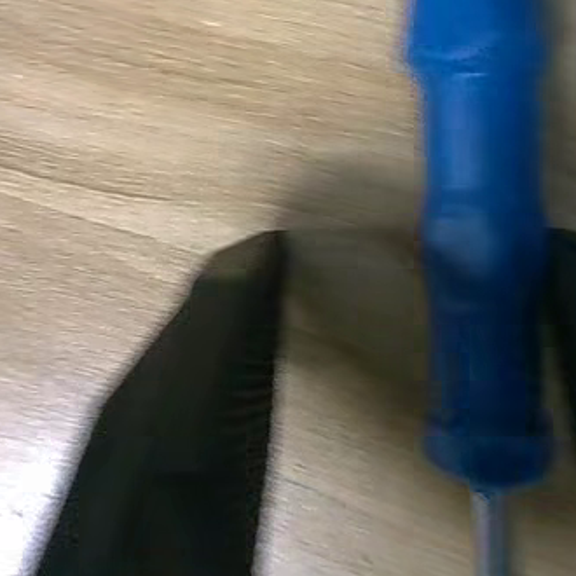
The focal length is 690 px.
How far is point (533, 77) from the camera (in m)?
0.091
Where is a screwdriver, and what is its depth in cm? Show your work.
Position in the image: (480, 201)
Endpoints: (420, 222), (543, 220)
Apparent size = √((543 − 420)² + (222 − 220)²) = 123 px
True size ≈ 1.7 cm
Depth = focal length × true size ÷ apparent size = 690 × 1.7 ÷ 123 = 9.5 cm
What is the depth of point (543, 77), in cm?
9.8
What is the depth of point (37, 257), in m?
0.103
